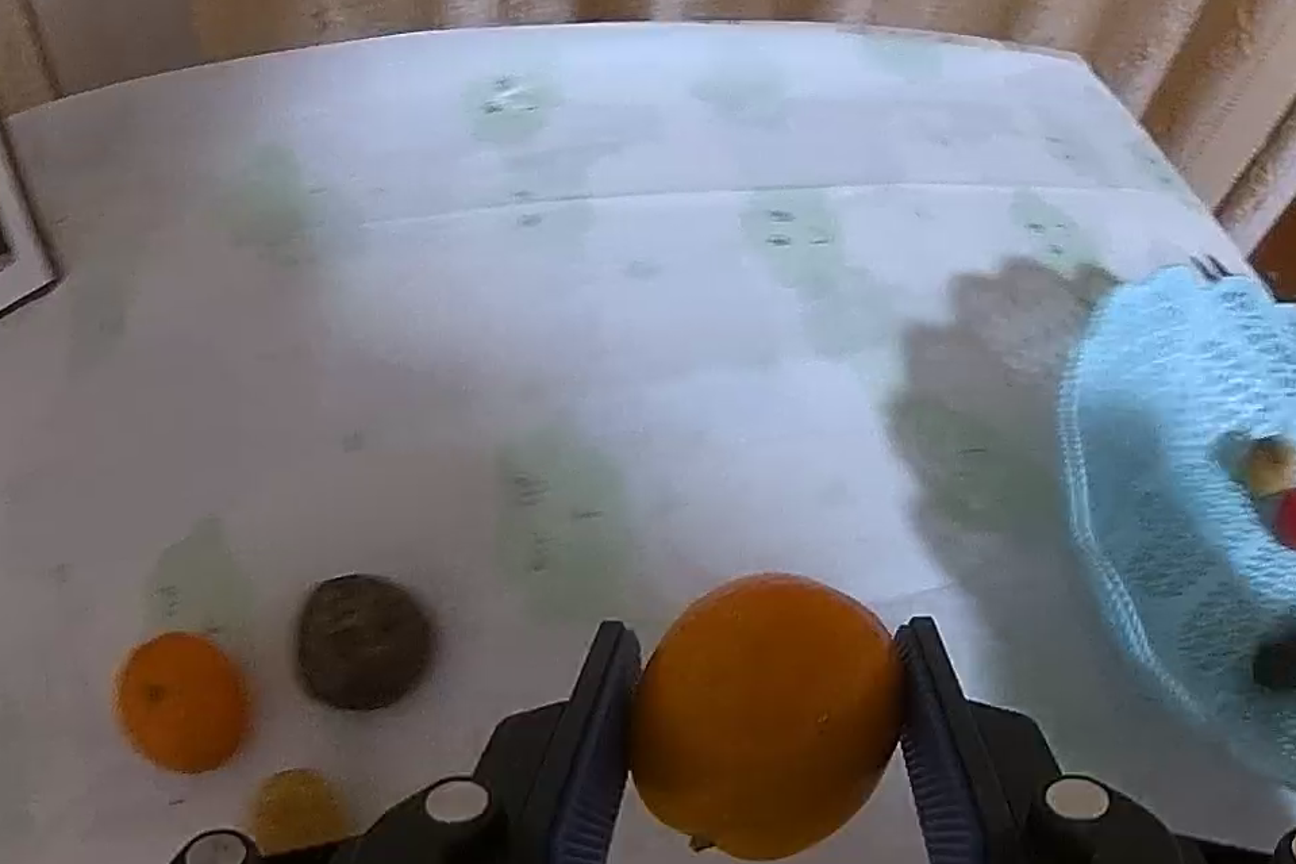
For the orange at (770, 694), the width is 34 mm.
